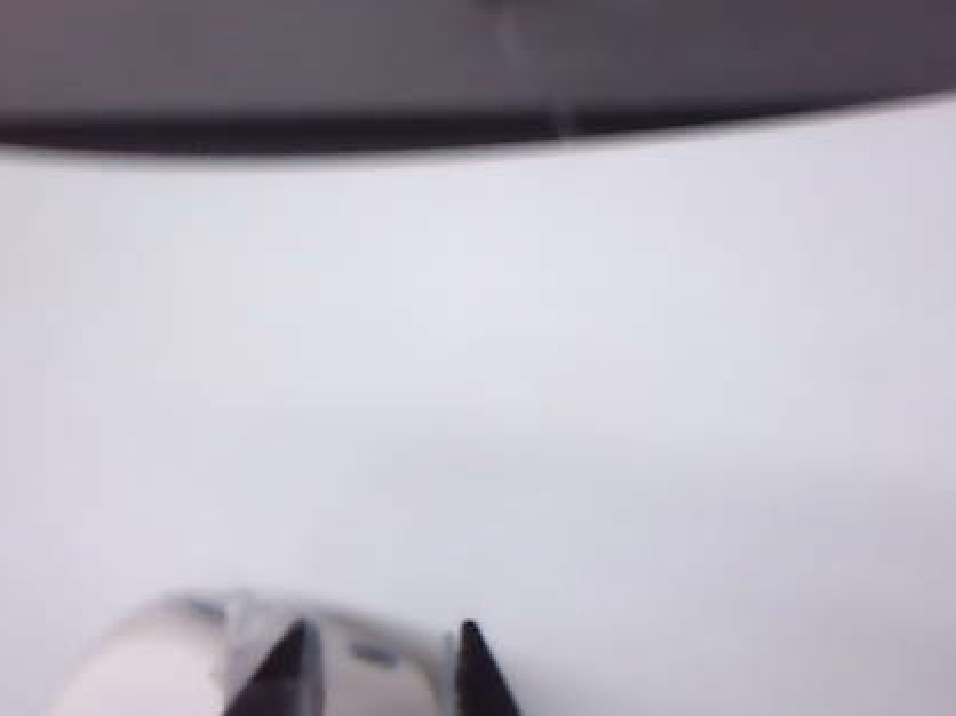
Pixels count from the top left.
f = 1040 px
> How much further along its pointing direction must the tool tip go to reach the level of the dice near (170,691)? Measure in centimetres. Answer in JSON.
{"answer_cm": 9.9}
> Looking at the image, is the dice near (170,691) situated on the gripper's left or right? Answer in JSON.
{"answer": "left"}
